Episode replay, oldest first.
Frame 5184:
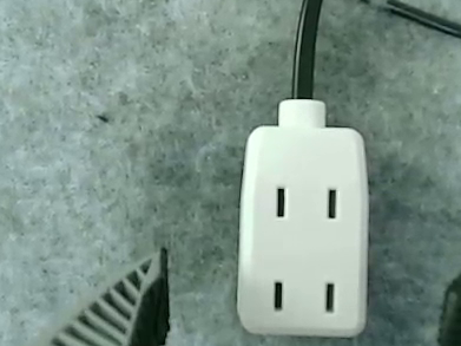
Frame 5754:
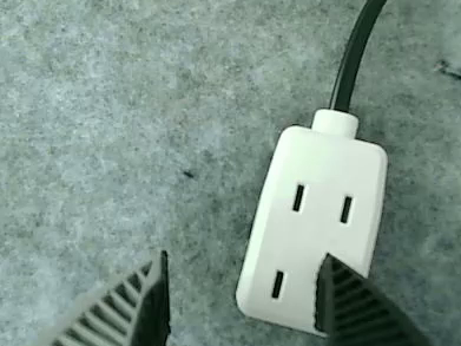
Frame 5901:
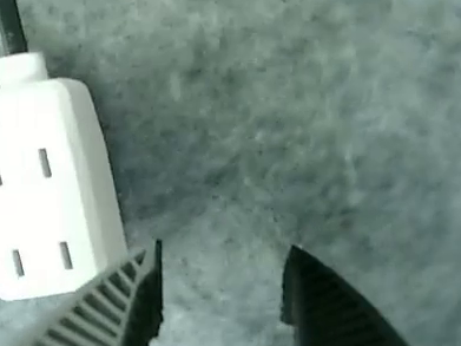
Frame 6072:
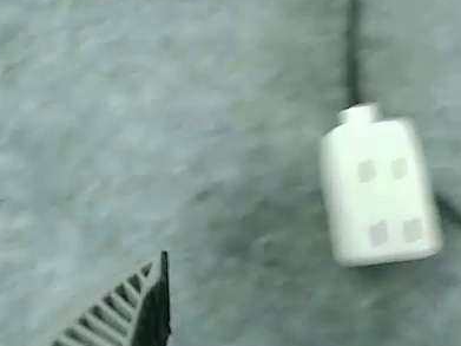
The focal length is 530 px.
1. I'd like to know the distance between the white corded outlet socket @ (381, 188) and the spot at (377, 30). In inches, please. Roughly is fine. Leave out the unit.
3
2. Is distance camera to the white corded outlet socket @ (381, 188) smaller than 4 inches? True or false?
false
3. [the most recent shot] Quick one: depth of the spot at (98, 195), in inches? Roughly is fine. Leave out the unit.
8
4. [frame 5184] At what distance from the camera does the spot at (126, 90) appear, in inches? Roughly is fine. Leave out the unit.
6
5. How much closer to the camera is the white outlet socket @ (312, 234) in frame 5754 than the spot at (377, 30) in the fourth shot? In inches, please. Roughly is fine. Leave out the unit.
3
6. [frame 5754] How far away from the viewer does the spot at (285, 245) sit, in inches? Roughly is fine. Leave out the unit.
5
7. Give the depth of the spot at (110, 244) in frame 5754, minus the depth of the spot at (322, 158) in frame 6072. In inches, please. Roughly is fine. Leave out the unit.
-2
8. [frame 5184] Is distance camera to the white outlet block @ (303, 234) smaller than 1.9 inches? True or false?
false
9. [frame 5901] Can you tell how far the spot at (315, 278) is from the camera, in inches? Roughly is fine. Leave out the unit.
4
